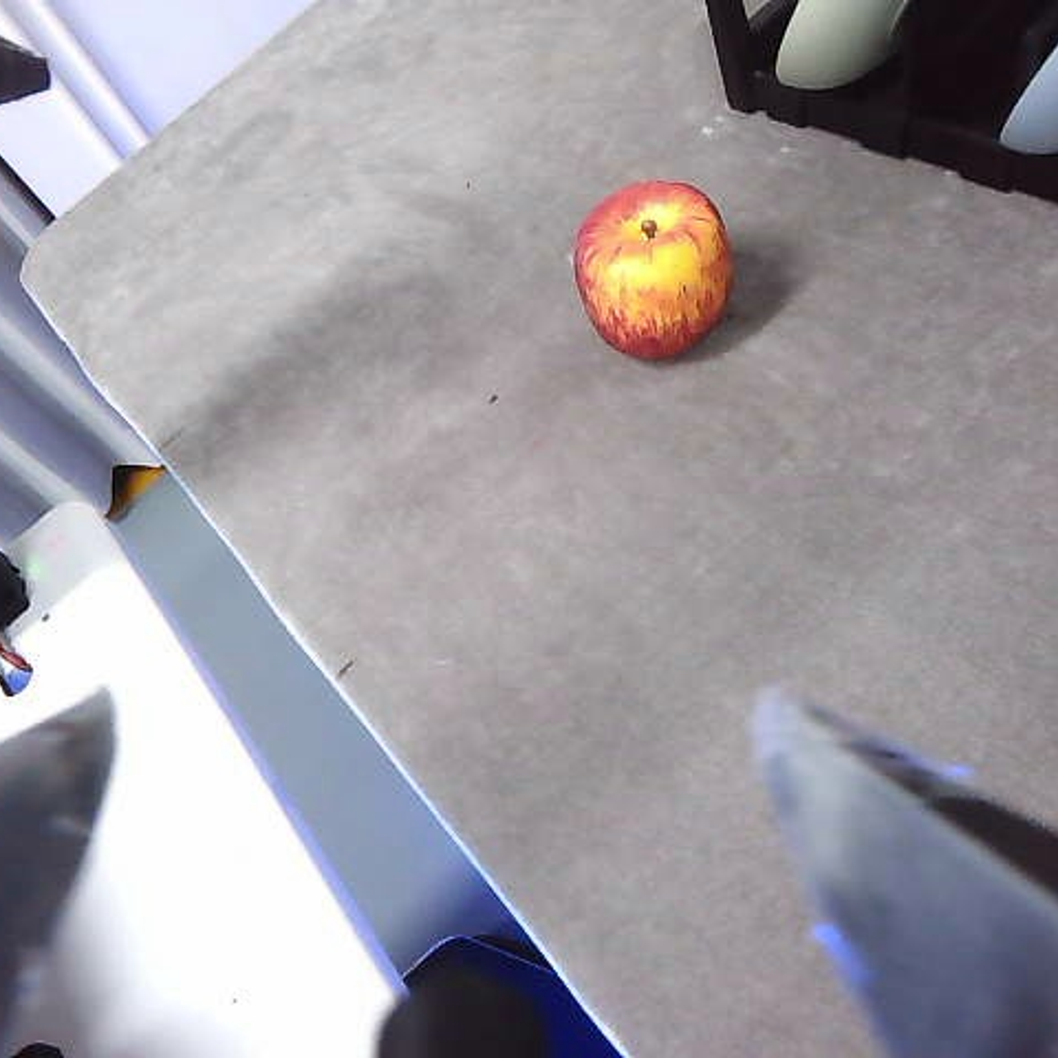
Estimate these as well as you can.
- the apple aperture needed: 70 mm
- the apple range from camera: 428 mm
